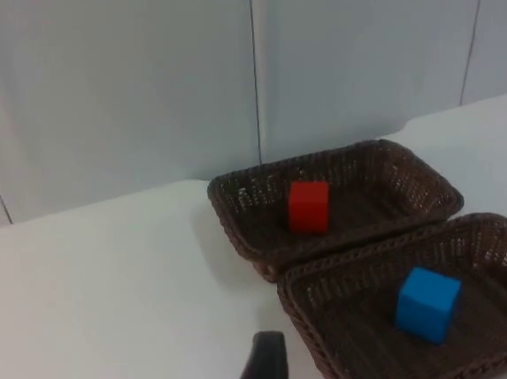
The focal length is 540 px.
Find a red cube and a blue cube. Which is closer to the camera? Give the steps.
Red cube: pixel (310, 205), depth ~ 68.2 cm
Blue cube: pixel (426, 304), depth ~ 54.4 cm
Comparison: 54.4 < 68.2
Answer: blue cube
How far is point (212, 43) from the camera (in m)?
0.760
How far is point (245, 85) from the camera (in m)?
0.818
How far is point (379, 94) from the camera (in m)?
0.926
